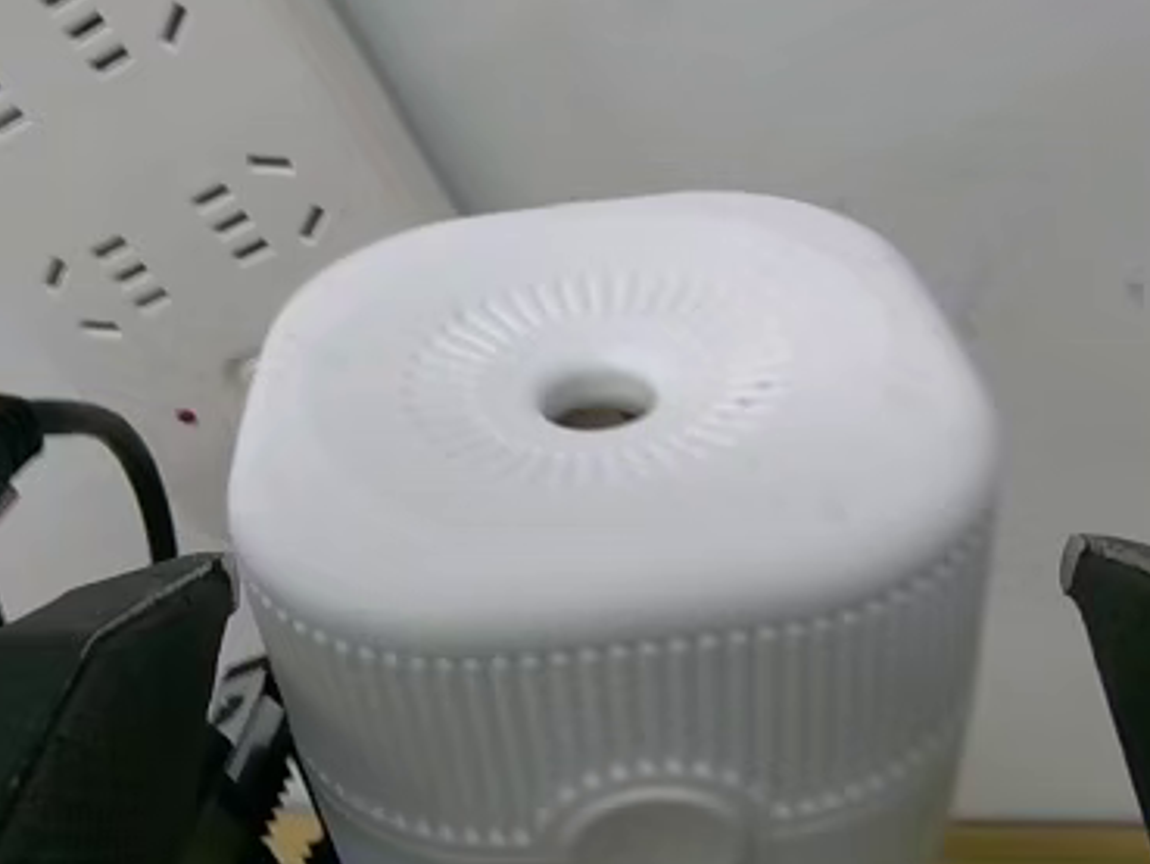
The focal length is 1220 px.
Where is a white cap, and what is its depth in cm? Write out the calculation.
Location: (612, 497)
Endpoints: (262, 624), (986, 544)
Size in the image = √((986 - 262)² + (624 - 544)²) = 728 px
Real size ≈ 4.8 cm
Depth = focal length · real size / size in the image = 1220 · 4.8 / 728 = 8.0 cm
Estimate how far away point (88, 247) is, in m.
0.214
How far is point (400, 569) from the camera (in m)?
0.078
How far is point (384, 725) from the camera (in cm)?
8.3
